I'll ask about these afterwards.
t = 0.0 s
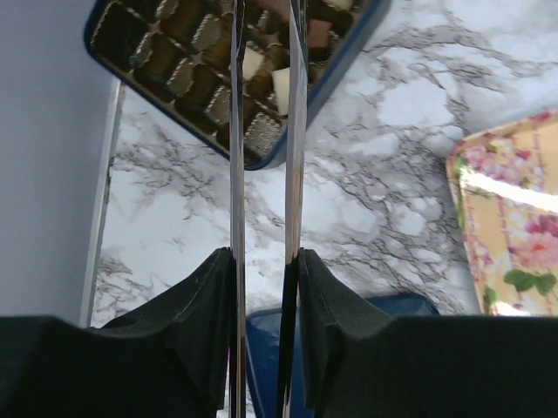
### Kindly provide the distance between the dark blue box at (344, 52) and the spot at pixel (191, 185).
18.3 cm

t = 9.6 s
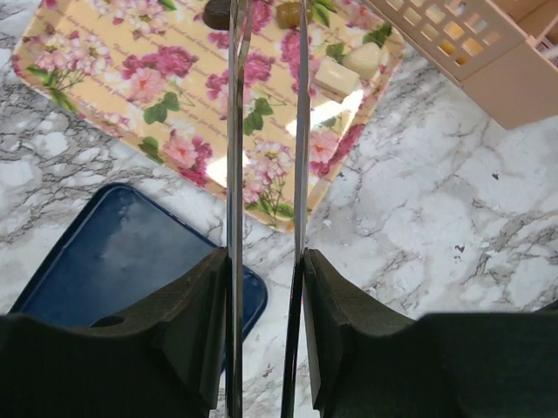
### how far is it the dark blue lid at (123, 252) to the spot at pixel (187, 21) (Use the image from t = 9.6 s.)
22.1 cm

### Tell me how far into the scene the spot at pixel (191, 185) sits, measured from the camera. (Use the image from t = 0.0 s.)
33.1 cm

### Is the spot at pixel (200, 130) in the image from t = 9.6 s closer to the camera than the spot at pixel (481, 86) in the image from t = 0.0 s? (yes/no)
no

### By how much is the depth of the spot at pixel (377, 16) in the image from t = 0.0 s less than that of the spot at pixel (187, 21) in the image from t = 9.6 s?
6.6 cm

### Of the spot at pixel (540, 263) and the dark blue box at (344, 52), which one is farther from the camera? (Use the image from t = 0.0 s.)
the spot at pixel (540, 263)

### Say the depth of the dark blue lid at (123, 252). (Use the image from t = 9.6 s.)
31.5 cm

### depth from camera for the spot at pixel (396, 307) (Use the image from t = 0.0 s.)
30.4 cm

